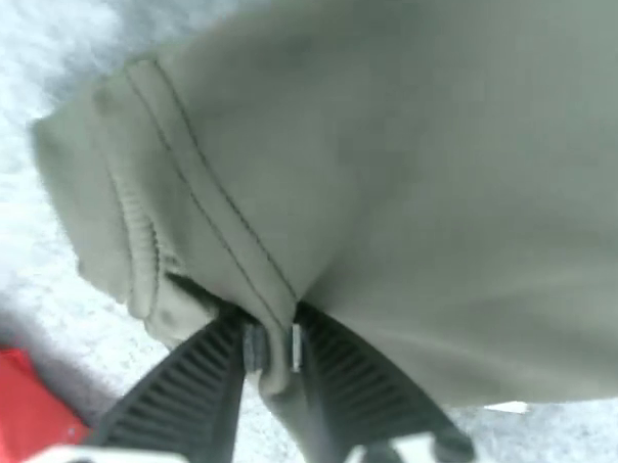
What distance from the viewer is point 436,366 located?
16.9cm

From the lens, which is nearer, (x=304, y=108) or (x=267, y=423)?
(x=304, y=108)

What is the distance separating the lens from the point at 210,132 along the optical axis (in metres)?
0.13

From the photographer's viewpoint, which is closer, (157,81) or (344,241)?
(157,81)

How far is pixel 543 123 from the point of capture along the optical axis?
127mm

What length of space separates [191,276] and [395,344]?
0.07 m

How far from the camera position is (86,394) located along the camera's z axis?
0.619 ft

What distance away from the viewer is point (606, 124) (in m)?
0.13

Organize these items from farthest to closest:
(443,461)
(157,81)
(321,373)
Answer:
(157,81) > (321,373) > (443,461)

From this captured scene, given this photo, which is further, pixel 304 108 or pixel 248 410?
pixel 248 410

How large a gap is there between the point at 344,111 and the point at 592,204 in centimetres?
7.9

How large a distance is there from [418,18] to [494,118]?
0.03 meters

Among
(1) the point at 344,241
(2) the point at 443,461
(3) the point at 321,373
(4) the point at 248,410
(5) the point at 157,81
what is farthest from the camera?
(4) the point at 248,410

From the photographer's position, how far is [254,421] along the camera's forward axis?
20.0 centimetres

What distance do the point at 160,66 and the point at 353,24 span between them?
0.05 m

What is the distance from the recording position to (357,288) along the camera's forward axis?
0.15 m

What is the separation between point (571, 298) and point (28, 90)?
0.18 m

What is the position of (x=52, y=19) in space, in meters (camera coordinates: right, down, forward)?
(-0.070, -0.058, 0.126)

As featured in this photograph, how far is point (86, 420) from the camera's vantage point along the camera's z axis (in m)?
0.20

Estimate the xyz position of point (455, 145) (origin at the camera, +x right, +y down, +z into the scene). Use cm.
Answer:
(4.1, -2.4, 13.1)

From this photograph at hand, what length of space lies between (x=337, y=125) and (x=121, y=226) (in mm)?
69

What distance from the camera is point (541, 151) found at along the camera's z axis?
131 mm

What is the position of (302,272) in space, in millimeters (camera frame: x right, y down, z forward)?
(-2, 13, 144)
